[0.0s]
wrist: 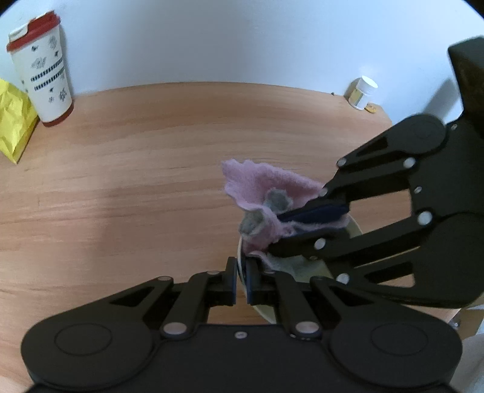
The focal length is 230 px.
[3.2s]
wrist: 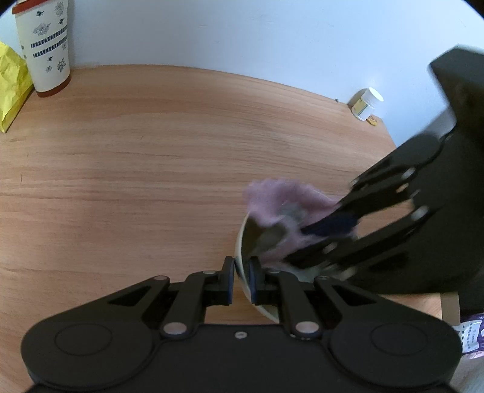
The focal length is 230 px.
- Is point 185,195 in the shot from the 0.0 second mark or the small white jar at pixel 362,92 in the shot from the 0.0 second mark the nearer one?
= point 185,195 in the shot from the 0.0 second mark
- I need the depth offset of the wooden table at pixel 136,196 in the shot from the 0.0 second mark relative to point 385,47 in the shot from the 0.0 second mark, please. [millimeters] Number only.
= -67
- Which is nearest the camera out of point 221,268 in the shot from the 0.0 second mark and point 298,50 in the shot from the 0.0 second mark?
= point 221,268 in the shot from the 0.0 second mark
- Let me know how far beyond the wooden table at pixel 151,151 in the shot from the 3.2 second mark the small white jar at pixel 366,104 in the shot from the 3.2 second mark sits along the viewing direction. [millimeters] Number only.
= 137
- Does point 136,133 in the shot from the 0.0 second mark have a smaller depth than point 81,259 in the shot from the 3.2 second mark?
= no
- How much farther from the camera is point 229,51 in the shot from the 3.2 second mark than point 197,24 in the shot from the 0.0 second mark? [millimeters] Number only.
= 51
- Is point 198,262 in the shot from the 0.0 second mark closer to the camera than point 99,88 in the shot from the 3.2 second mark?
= yes
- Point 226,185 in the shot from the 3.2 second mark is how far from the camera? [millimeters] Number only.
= 242
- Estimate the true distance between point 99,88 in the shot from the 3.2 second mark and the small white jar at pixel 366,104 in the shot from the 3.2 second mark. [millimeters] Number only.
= 467
